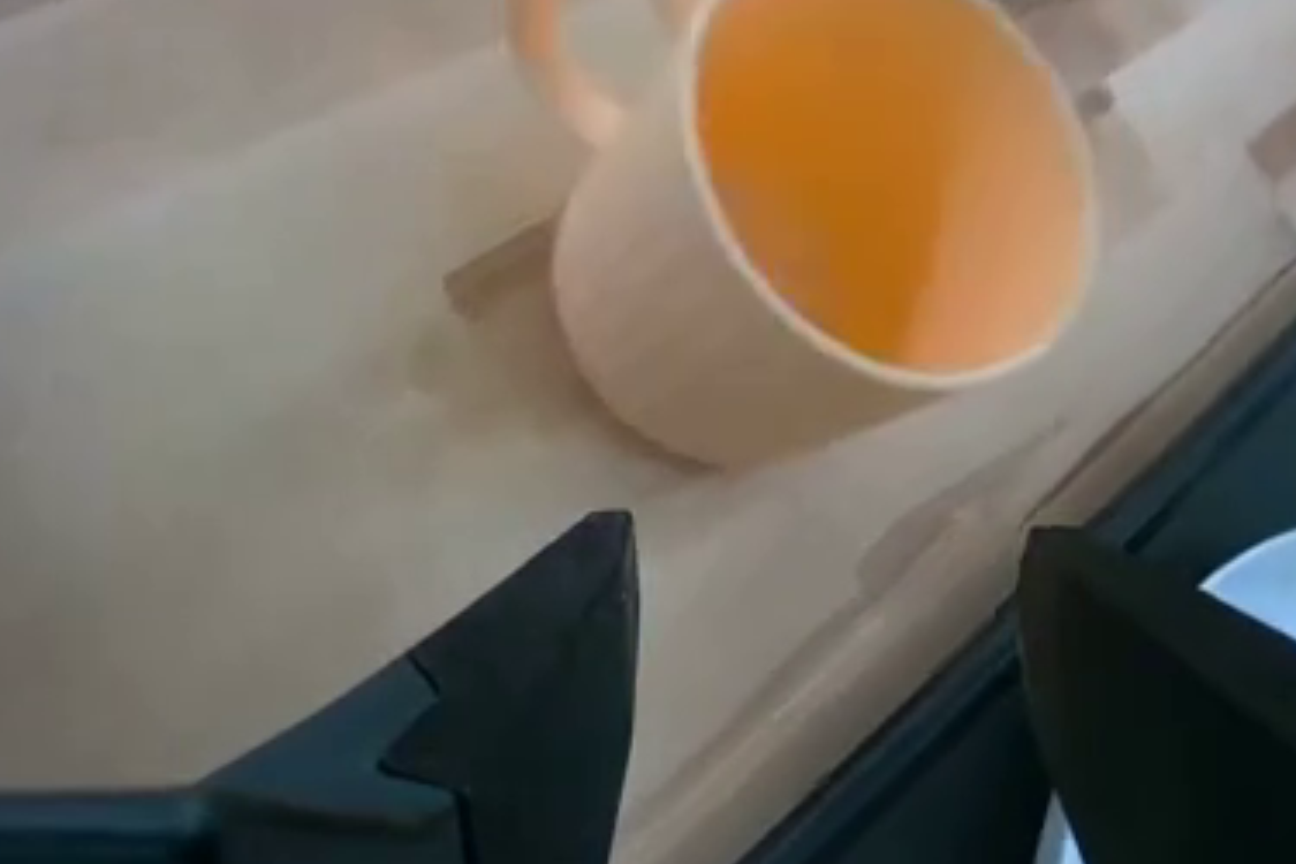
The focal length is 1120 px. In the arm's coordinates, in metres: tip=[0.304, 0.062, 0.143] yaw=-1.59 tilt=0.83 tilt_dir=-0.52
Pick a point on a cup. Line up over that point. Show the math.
Cup: at (820, 184)
Going straight down, the gripper lands at: (459, 678)
Offset right in the picture ≈ 0.068 m
Offset up in the picture ≈ 0.113 m
Picture right, in the arm's axes = (cos(yaw), sin(yaw)) = (cos(-1.59), sin(-1.59)) = (-0.019, -1.000)
Picture up, in the arm's axes = (-sin(yaw), cos(yaw)) = (1.000, -0.019)
Move = offset right × picture right + offset up × picture up = 0.068 × (-0.019, -1.000) + 0.113 × (1.000, -0.019) = (0.112, -0.070) m
Goal = tip + move = (0.304, 0.062) + (0.112, -0.070) = (0.416, -0.008) m
Length of the move = √(0.112² + (-0.070)²) = 0.132 m
Already lined up (within 0.02 m)? 0.132 ≥ 0.02, so no
